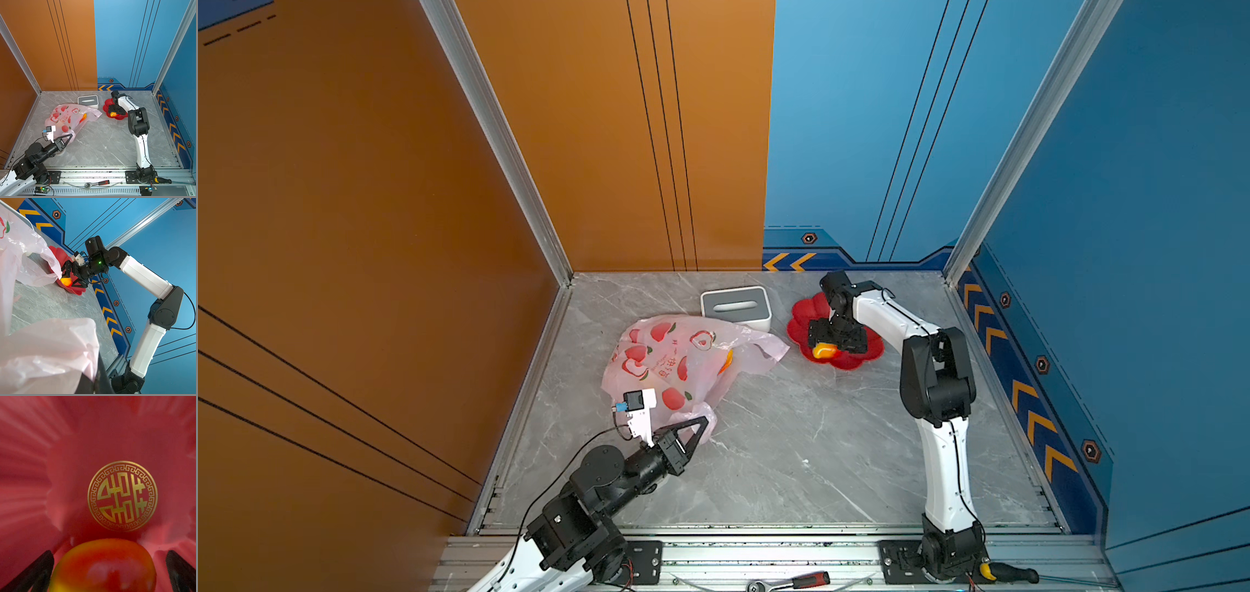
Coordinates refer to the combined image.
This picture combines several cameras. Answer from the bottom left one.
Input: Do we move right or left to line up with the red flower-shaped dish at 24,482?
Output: Left, no doubt.
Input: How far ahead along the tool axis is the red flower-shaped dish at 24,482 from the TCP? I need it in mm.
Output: Roughly 22 mm ahead of the tips.
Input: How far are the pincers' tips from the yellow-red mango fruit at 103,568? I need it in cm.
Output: 2.2 cm.
